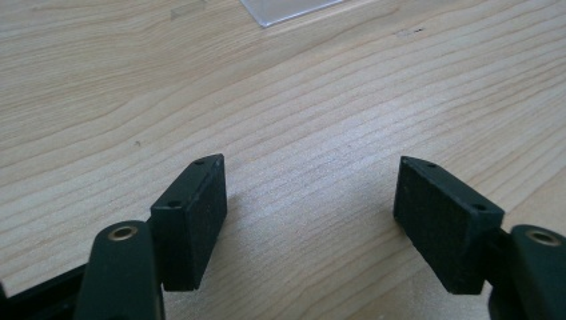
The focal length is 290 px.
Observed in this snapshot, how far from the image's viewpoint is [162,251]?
0.227ft

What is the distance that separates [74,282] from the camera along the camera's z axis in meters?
0.062

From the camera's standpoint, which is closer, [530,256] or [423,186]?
[530,256]

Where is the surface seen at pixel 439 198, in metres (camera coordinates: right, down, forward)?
(0.043, 0.010, 0.079)

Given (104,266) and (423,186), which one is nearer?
(104,266)

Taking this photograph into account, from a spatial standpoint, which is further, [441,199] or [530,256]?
[441,199]

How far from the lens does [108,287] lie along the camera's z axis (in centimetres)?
4.9

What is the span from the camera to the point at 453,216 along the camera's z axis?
72 millimetres

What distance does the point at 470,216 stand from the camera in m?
0.067

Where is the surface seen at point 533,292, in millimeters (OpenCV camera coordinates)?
(43, 23, 49)

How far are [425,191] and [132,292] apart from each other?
3.06 inches

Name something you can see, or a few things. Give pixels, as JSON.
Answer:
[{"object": "rack", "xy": [287, 10]}]

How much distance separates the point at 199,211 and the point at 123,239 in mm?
19

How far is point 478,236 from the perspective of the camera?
6.7cm

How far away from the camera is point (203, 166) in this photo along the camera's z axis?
91mm

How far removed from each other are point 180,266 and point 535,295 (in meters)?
0.071

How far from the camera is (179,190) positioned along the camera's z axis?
0.076 m
